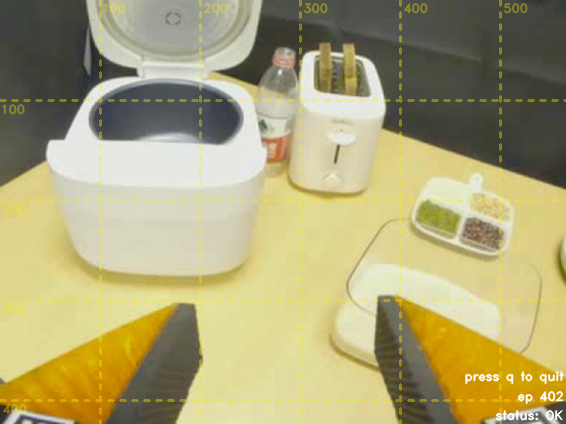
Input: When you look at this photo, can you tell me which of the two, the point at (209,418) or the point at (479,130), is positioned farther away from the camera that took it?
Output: point at (479,130)
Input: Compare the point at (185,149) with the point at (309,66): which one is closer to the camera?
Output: point at (185,149)
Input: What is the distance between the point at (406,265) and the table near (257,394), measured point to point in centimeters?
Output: 30.2
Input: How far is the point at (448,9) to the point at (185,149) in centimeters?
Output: 63.3
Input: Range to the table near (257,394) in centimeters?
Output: 48.7
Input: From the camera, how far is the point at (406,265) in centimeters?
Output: 65.9
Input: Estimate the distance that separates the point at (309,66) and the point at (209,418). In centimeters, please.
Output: 63.6
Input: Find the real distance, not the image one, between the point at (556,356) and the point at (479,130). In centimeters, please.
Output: 59.1
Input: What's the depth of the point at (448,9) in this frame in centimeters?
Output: 78.7
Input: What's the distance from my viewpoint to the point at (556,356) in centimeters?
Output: 54.2
